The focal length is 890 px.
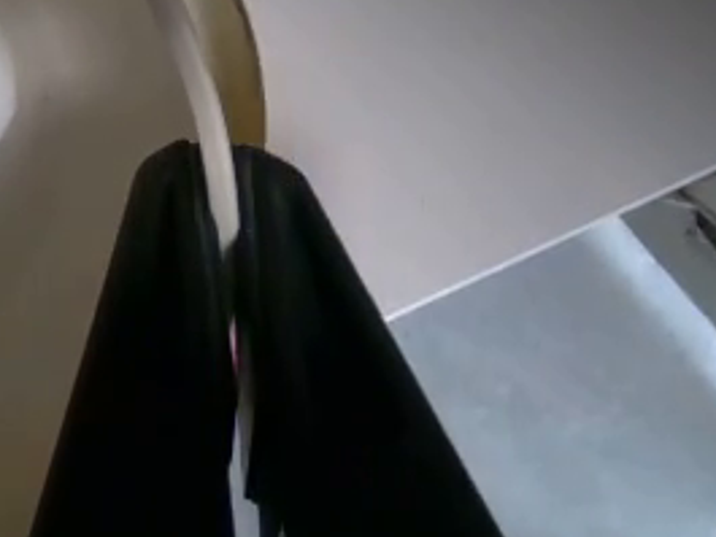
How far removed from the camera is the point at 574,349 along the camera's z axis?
1.981ft

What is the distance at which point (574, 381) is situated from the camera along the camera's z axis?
1.984ft

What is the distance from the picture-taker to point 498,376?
1.990 feet

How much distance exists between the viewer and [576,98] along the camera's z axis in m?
0.226

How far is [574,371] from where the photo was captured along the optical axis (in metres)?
0.604
